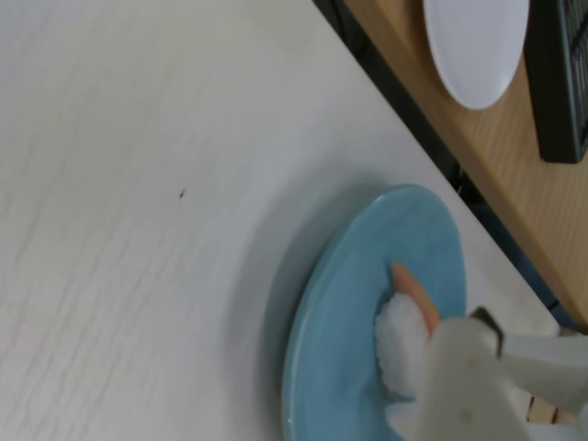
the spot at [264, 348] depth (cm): 25
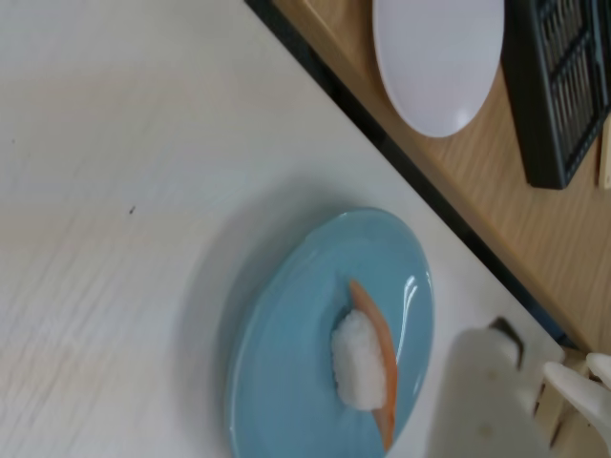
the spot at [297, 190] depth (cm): 23
